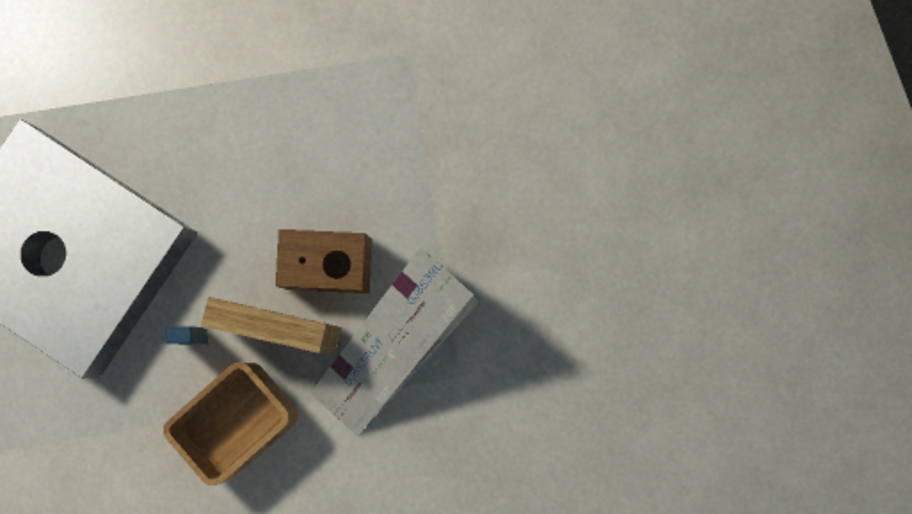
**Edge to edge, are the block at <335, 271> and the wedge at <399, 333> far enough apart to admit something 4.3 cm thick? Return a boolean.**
false

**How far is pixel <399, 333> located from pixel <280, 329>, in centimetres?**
9.2

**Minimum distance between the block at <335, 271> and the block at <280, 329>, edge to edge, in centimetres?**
2.0

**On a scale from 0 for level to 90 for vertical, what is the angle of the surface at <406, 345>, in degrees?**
35

